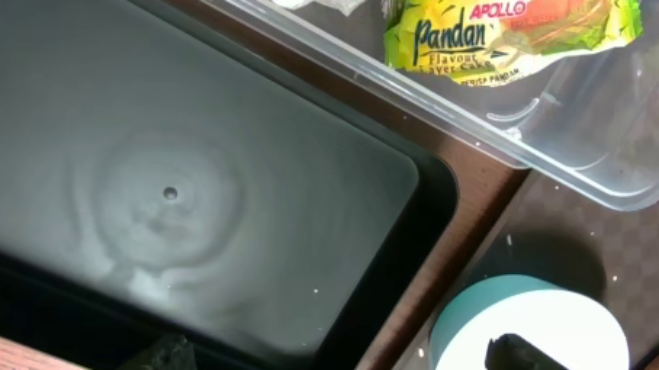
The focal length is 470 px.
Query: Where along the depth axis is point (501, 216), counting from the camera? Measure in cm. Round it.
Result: 29 centimeters
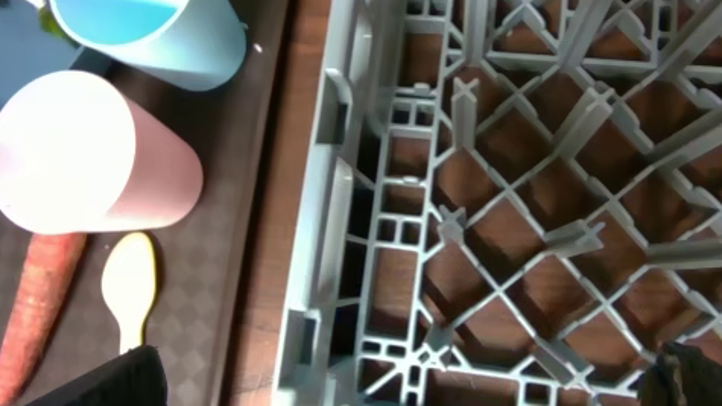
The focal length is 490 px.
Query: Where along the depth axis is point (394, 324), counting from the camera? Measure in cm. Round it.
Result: 28 centimeters
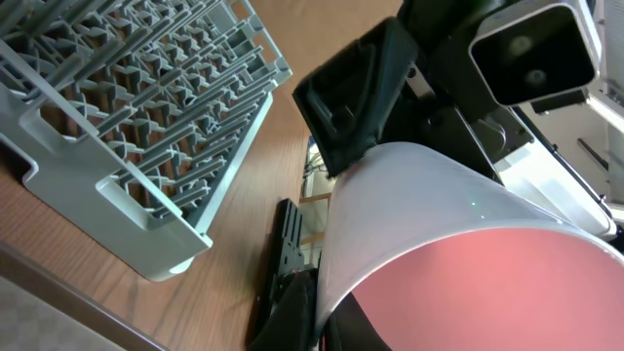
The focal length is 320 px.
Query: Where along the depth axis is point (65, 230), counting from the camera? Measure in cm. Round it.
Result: 29 centimeters
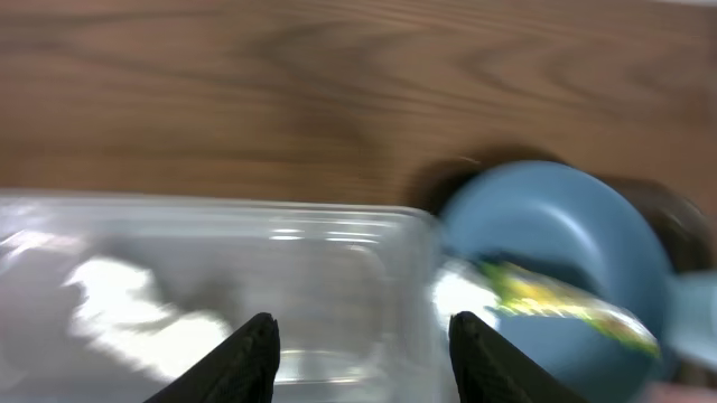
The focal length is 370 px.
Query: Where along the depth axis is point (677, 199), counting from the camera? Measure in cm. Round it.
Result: 36 centimeters
